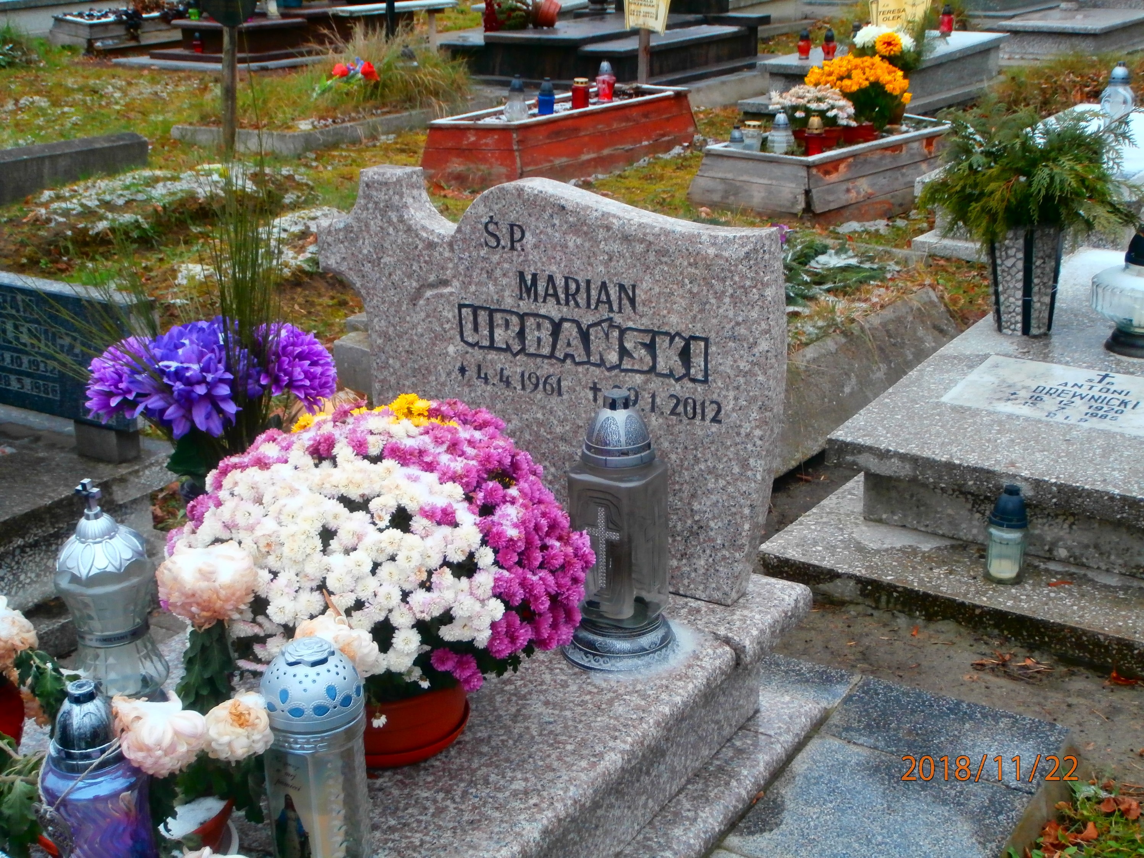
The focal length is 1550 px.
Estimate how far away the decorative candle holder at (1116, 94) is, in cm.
631.7
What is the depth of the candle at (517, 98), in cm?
746.1
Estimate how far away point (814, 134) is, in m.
7.000
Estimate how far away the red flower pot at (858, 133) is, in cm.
688.2
